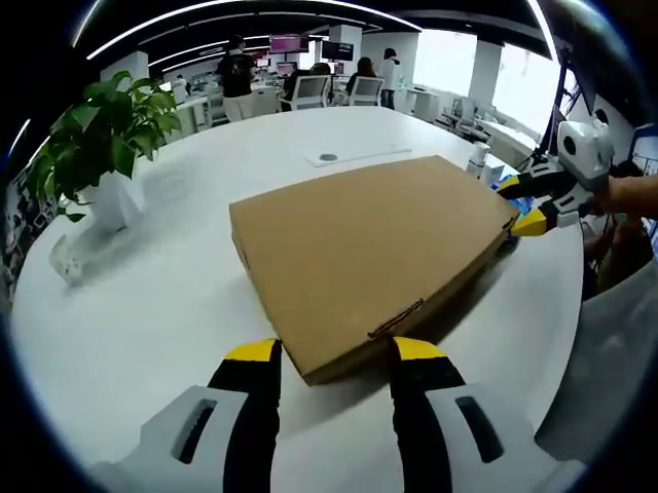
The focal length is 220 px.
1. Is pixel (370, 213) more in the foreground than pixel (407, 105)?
yes
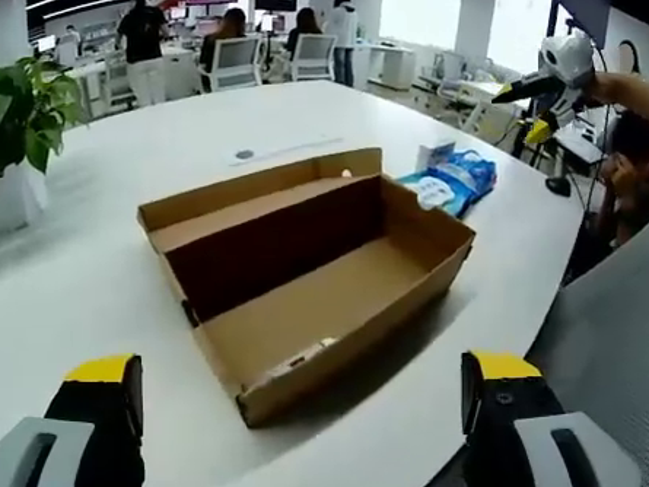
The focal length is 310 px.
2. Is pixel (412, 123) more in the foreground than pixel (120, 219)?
no
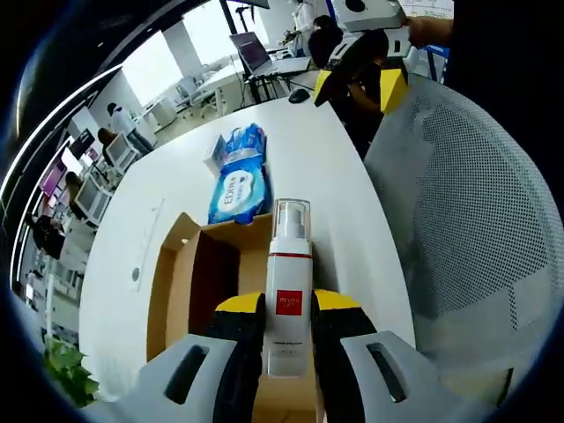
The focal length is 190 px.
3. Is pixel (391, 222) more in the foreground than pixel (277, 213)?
no
